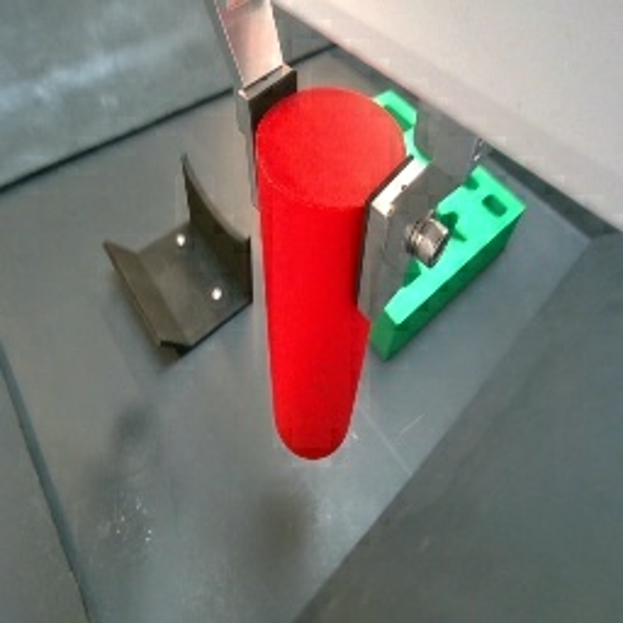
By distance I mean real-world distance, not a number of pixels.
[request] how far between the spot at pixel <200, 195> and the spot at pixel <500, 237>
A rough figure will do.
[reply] 35 cm or so.
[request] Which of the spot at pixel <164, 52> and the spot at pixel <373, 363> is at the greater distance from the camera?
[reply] That's the spot at pixel <164, 52>.
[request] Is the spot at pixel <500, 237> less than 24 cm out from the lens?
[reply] No
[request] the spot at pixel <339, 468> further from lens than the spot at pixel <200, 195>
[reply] No
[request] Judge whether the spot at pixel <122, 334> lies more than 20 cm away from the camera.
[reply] Yes
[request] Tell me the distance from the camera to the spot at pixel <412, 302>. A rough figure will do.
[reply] Maybe 37 cm.
